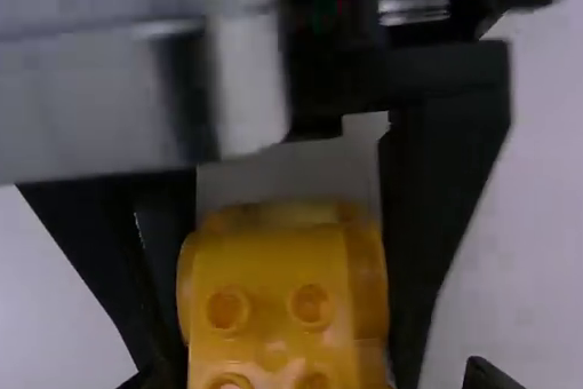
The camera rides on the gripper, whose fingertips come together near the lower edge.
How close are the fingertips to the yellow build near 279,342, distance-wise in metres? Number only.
0.014
